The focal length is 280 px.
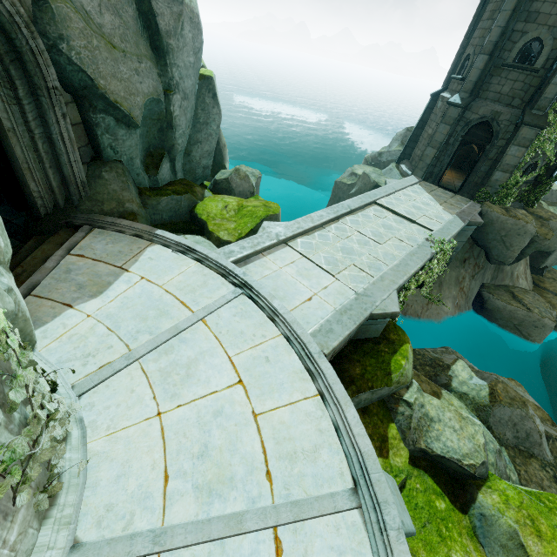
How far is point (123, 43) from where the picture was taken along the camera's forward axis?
696cm

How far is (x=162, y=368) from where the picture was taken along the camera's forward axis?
507cm

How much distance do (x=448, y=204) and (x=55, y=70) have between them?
15682 mm

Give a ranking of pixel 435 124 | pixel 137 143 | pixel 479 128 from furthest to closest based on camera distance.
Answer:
pixel 435 124, pixel 479 128, pixel 137 143

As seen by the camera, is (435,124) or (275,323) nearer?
(275,323)

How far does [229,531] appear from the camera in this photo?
3555mm

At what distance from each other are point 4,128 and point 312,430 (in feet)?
29.4

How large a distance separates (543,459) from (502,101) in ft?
49.4

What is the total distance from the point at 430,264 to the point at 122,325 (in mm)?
9181

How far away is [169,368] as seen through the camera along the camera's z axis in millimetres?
5090

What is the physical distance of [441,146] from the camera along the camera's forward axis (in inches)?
596

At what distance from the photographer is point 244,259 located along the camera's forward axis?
789 centimetres

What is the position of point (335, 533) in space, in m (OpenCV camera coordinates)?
(0.77, 3.43, 3.75)

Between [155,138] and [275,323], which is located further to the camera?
[155,138]

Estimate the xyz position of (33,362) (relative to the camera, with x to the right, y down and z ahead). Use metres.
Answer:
(-2.82, 0.97, 3.20)

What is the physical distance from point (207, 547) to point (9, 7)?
933cm

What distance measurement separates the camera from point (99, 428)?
4.19 m

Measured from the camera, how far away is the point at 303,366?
5.60m

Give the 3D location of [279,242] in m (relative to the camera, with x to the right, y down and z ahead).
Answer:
(0.04, -1.13, 8.72)

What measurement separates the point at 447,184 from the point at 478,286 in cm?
631

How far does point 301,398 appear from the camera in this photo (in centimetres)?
509

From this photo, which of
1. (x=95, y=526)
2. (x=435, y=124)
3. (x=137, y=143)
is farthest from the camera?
(x=435, y=124)

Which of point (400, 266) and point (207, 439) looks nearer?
point (207, 439)
